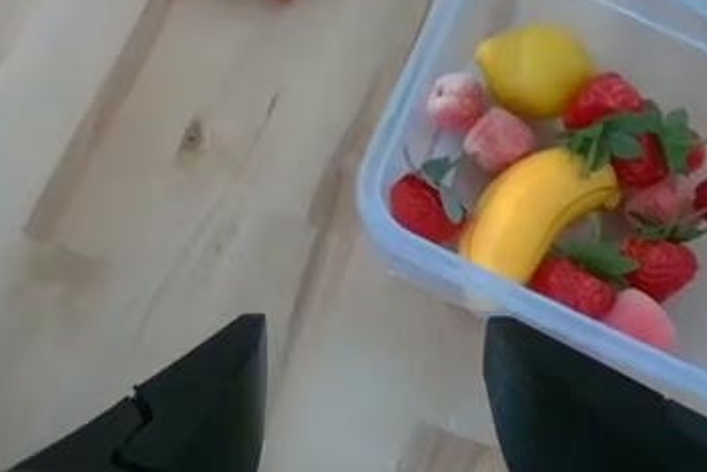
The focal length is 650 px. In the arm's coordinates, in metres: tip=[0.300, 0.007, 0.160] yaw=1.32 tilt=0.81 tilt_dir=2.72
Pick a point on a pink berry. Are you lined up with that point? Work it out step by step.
Pink berry: pixel (499, 139)
Going straight down, the gripper lands at: (276, 452)
Offset right in the picture: about 0.091 m
Offset up in the picture: about 0.129 m
Picture right, in the arm's axes = (cos(yaw), sin(yaw)) = (cos(1.32), sin(1.32)) = (0.248, 0.969)
Picture up, in the arm's axes = (-sin(yaw), cos(yaw)) = (-0.969, 0.248)
Move = offset right * picture right + offset up * picture up = 0.091 * (0.248, 0.969) + 0.129 * (-0.969, 0.248) = (-0.102, 0.120) m
Goal = tip + move = (0.300, 0.007) + (-0.102, 0.120) = (0.198, 0.127) m
Distance to move = sqrt((-0.102)^2 + 0.120^2) = 0.157 m
Lined up (within 0.02 m)? 0.157 >= 0.02, so no
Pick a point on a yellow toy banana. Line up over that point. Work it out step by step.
Yellow toy banana: pixel (543, 193)
Going straight down, the gripper lands at: (276, 452)
Offset right in the picture: about 0.104 m
Offset up in the picture: about 0.099 m
Picture right, in the arm's axes = (cos(yaw), sin(yaw)) = (cos(1.32), sin(1.32)) = (0.248, 0.969)
Picture up, in the arm's axes = (-sin(yaw), cos(yaw)) = (-0.969, 0.248)
Move = offset right * picture right + offset up * picture up = 0.104 * (0.248, 0.969) + 0.099 * (-0.969, 0.248) = (-0.070, 0.125) m
Goal = tip + move = (0.300, 0.007) + (-0.070, 0.125) = (0.230, 0.132) m
Distance to move = sqrt((-0.070)^2 + 0.125^2) = 0.143 m
Lined up already (within 0.02 m)? 0.143 >= 0.02, so no
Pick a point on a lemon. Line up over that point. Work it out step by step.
Lemon: pixel (535, 61)
Going straight down, the gripper lands at: (276, 452)
Offset right in the picture: about 0.106 m
Offset up in the picture: about 0.161 m
Picture right, in the arm's axes = (cos(yaw), sin(yaw)) = (cos(1.32), sin(1.32)) = (0.248, 0.969)
Picture up, in the arm's axes = (-sin(yaw), cos(yaw)) = (-0.969, 0.248)
Move = offset right * picture right + offset up * picture up = 0.106 * (0.248, 0.969) + 0.161 * (-0.969, 0.248) = (-0.130, 0.143) m
Goal = tip + move = (0.300, 0.007) + (-0.130, 0.143) = (0.170, 0.150) m
Distance to move = sqrt((-0.130)^2 + 0.143^2) = 0.193 m
Lined up already (within 0.02 m)? 0.193 >= 0.02, so no
